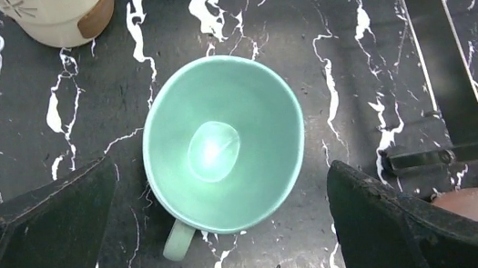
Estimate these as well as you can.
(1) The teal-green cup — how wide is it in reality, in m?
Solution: 0.086 m.
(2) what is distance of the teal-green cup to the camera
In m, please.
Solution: 0.246 m.
